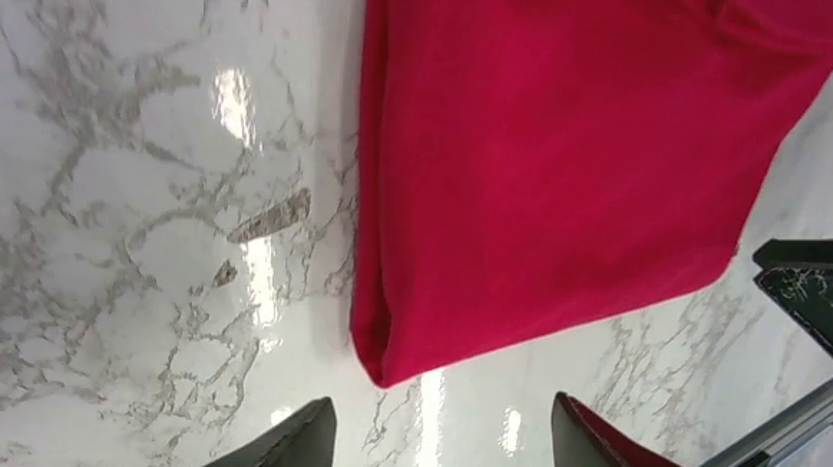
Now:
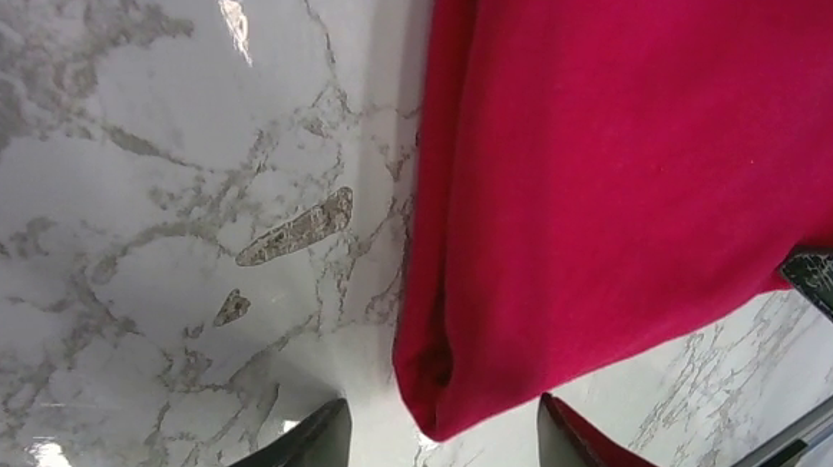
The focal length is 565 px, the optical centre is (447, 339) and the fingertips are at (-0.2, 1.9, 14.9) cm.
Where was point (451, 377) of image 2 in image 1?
[392, 334]
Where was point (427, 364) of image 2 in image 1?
[377, 330]
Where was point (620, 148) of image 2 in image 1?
[508, 161]
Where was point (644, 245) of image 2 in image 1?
[544, 239]
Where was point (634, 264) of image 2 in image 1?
[537, 254]
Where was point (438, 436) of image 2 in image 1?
[385, 385]
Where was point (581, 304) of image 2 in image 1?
[493, 282]
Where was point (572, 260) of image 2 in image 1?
[481, 246]
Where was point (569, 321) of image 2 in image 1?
[484, 295]
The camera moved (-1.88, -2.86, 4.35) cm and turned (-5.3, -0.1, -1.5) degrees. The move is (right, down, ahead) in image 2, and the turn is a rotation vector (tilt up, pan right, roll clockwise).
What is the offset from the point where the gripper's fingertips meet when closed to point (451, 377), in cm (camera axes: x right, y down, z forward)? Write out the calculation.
Match in image 1: (392, 334)
Lens distortion: small
Without the rotation = (392, 334) rotated by (5.3, 0.1, 1.5) degrees = (394, 280)
Disparity in y = 280 − 377 = -97 px
Pixels from centre = 280 − 339 = -59 px
Depth = (focal length × move down − pixels from centre × move ahead) / disparity = (565 × (-2.86) − (-59) × 4.35) / (-97) = (-1615.9 − (-256.65)) / (-97) = -1359.25 / (-97) = 14.0 cm
Right of the camera = (x − centre x) × depth / focal length = (451 − 447) × 14.0 / 565 = 0.1 cm
Down from the camera = (y − centre y) × depth / focal length = (377 − 339) × 14.0 / 565 = 0.9 cm
Offset = (right, down, depth) − fingertips = (0.1, 0.9, 14.0) − (-0.2, 1.9, 14.9) = (0.3, -1.0, -0.9) cm
Is that point where the fingertips would close? maybe
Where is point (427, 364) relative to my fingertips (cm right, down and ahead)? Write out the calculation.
Match in image 1: (377, 330)
Lens distortion: small
Without the rotation = (377, 330) rotated by (5.3, 0.1, 1.5) degrees = (379, 276)
Disparity in y = 276 − 364 = -88 px
Pixels from centre = 276 − 339 = -63 px
Depth = (focal length × move down − pixels from centre × move ahead) / disparity = (565 × (-2.86) − (-63) × 4.35) / (-88) = (-1615.9 − (-274.05)) / (-88) = -1341.85 / (-88) = 15.2 cm
Right of the camera = (x − centre x) × depth / focal length = (427 − 447) × 15.2 / 565 = -0.5 cm
Down from the camera = (y − centre y) × depth / focal length = (364 − 339) × 15.2 / 565 = 0.7 cm
Offset = (right, down, depth) − fingertips = (-0.5, 0.7, 15.2) − (-0.2, 1.9, 14.9) = (-0.3, -1.2, 0.3) cm
Is that point where the fingertips would close? maybe
